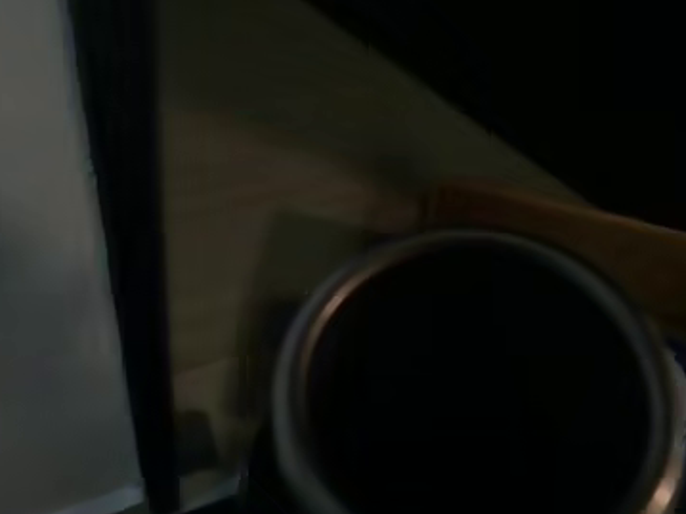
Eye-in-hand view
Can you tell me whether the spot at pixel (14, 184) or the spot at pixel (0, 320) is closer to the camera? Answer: The spot at pixel (14, 184), by the look of it.
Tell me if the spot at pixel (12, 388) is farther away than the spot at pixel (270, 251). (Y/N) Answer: N
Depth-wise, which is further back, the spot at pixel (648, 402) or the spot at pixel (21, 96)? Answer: The spot at pixel (21, 96).
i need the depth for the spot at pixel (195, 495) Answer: Looks like 79.8 cm.
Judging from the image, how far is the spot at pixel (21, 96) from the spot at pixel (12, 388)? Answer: Approximately 23.2 cm.
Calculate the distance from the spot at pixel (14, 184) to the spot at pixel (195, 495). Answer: About 53.0 cm apart.
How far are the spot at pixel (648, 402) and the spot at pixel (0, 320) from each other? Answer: Approximately 40.8 cm.
